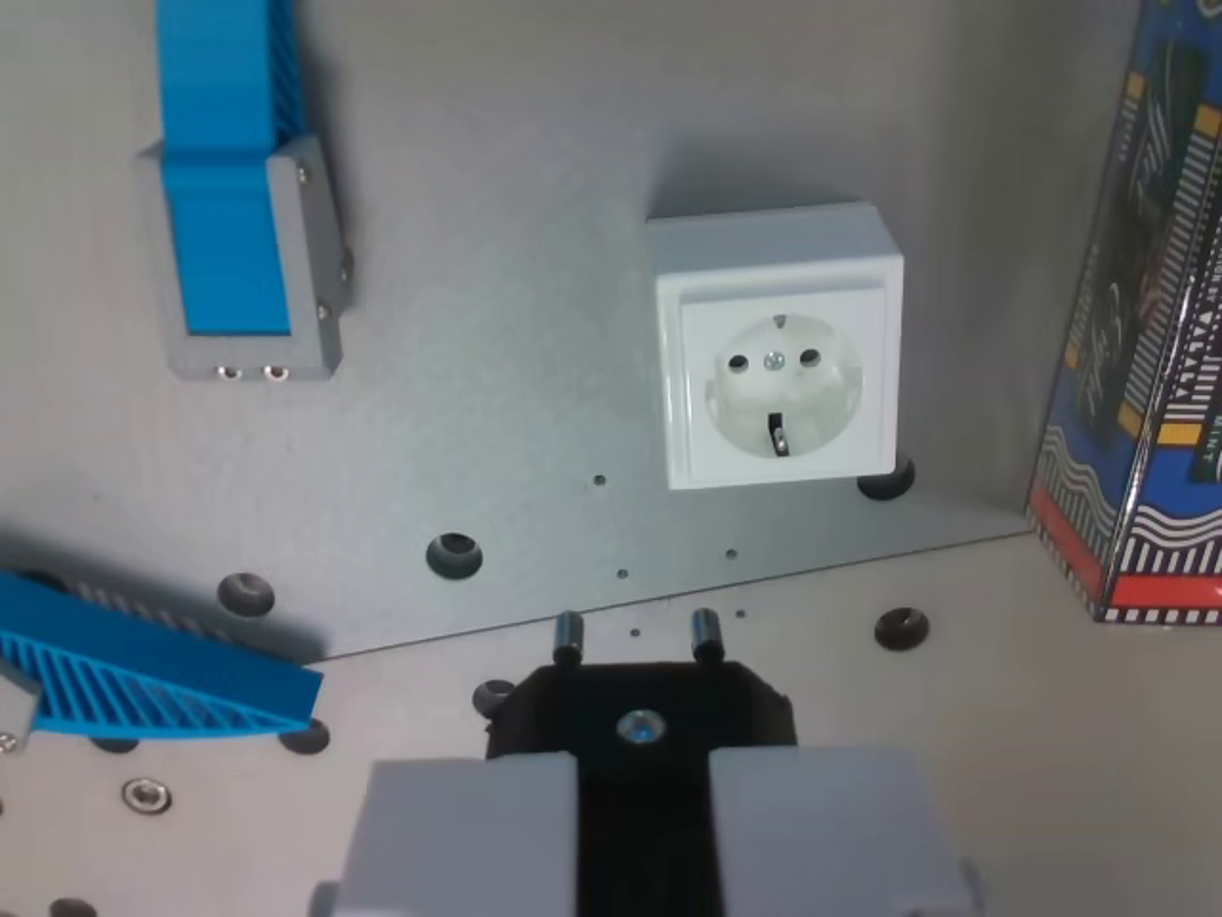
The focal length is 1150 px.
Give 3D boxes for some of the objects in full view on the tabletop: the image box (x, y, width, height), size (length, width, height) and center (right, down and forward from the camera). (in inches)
- white power socket: [647, 204, 256, 285]; [2.4, 2.4, 2.0]; [1.7, -1.3, 12.4] in

